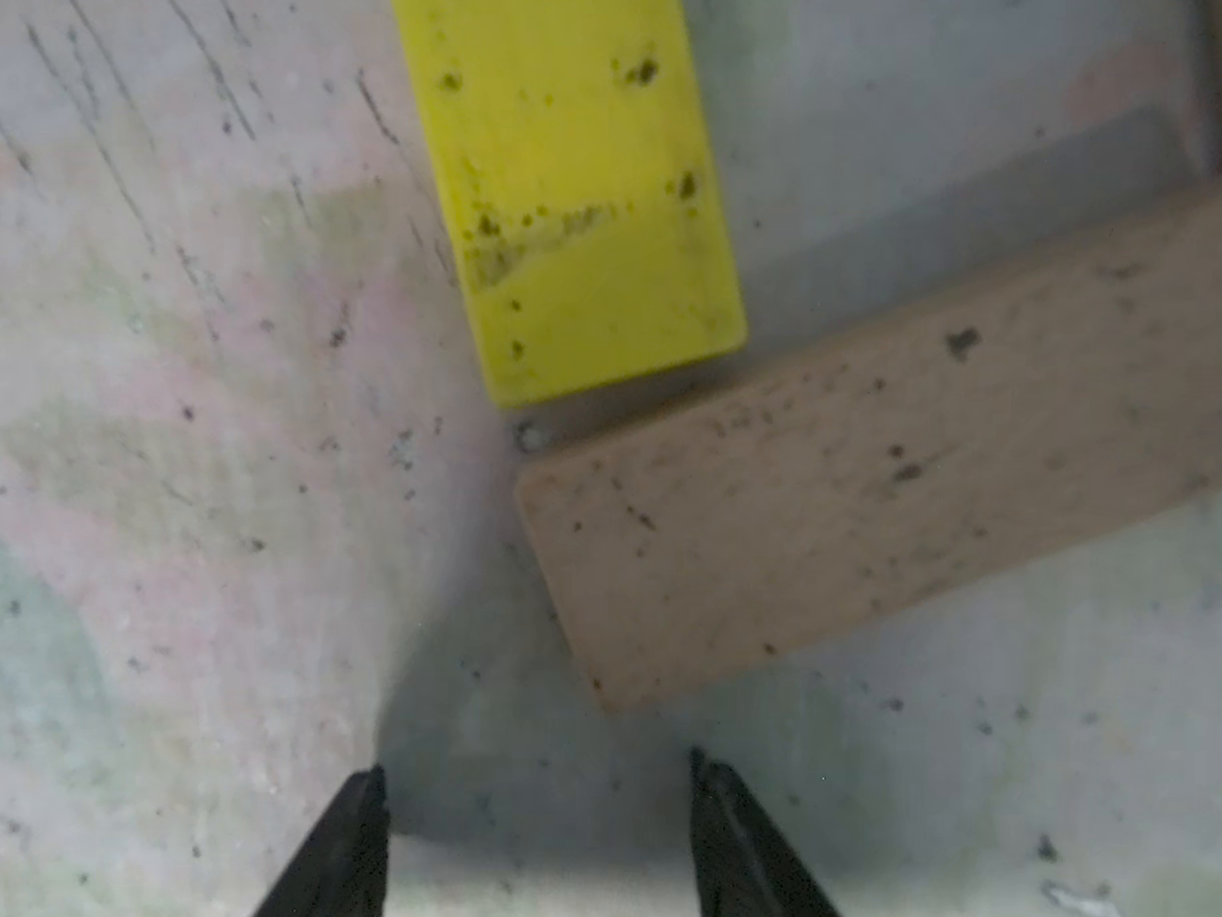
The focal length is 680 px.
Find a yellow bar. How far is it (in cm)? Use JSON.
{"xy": [549, 82], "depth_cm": 7.1}
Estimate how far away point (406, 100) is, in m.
0.087
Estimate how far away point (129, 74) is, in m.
0.089
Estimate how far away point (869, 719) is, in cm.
9.3
